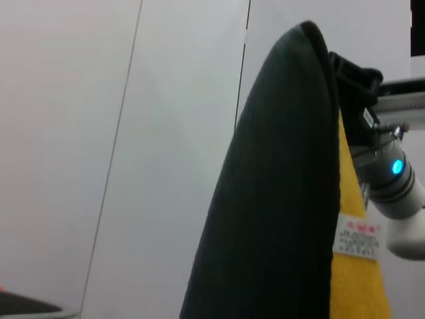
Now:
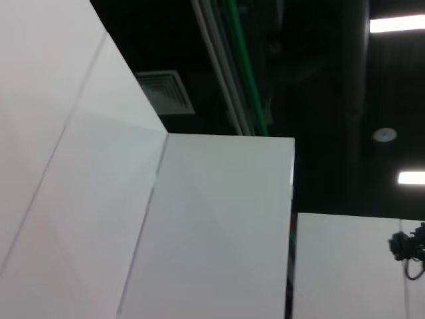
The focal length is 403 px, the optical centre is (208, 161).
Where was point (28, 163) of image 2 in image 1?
[120, 12]
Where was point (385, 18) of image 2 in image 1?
out of view
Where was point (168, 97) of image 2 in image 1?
out of view
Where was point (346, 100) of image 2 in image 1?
out of view
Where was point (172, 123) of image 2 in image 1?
out of view
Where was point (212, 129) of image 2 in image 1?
out of view
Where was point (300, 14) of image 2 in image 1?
out of view
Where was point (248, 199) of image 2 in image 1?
[358, 38]
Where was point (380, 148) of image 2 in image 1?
out of view
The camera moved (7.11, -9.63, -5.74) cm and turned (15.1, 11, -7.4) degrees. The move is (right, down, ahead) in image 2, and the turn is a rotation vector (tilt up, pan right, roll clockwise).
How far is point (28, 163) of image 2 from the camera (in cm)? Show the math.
Same point in image 1: (120, 12)
Lens distortion: small
Without the rotation = (120, 12) rotated by (-15.1, -11, 7.4) degrees = (56, 105)
Disparity in y = 105 - 163 = -58 px
Pixels from centre = 105 - 161 = -56 px
Depth = (focal length * move down - pixels from centre * move ahead) / disparity = (403 * (-9.63) - (-56) * (-5.74)) / (-58) = (-3880.89 - 321.44) / (-58) = -4202.33 / (-58) = 72.5 cm
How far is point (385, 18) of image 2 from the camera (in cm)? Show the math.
Same point in image 1: out of view, so can't triangulate
Depth by eye ≈ 339.3 cm
